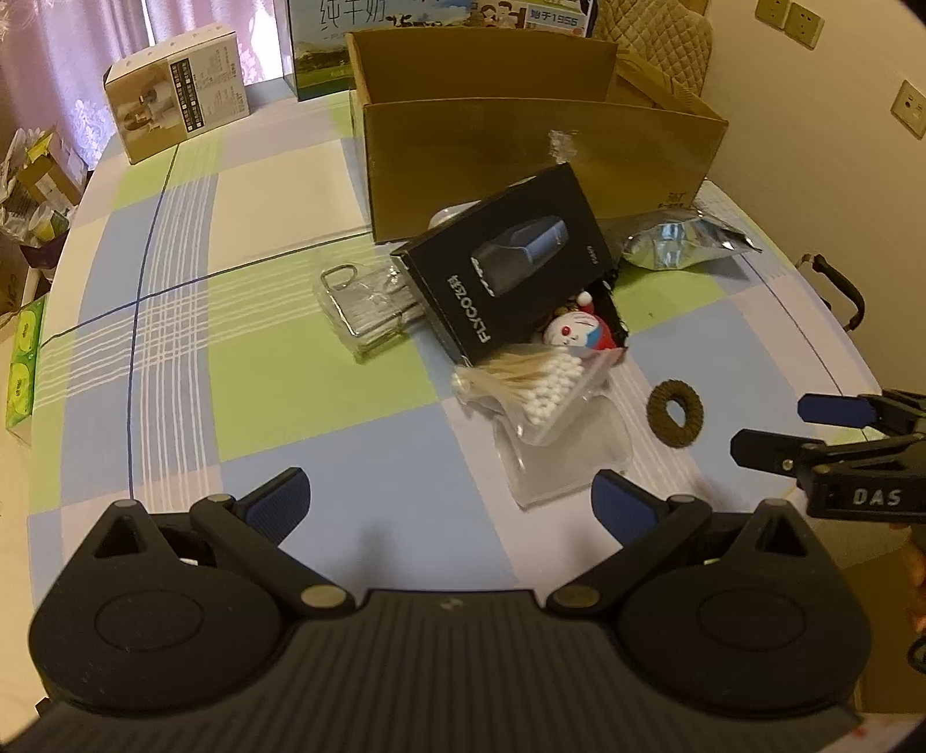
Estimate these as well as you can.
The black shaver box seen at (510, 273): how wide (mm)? approx. 84 mm
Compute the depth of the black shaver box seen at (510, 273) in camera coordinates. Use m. approx. 0.248 m
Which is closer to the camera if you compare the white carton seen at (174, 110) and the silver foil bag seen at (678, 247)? the silver foil bag
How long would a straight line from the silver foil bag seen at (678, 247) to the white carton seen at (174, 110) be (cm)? approx. 60.1 cm
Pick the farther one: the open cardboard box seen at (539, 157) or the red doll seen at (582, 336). the open cardboard box
